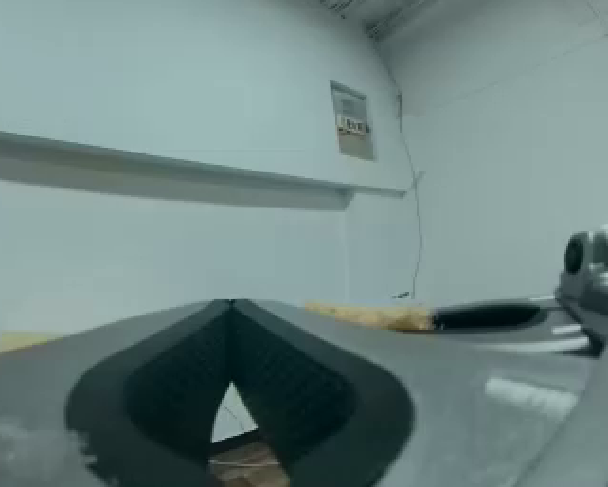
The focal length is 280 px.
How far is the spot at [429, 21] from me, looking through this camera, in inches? 76.7
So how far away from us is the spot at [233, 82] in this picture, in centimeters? 120.3
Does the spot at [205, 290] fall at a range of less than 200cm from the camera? yes
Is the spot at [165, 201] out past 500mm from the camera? yes
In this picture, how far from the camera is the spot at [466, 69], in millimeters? 1857
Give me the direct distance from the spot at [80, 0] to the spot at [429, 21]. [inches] 100.4
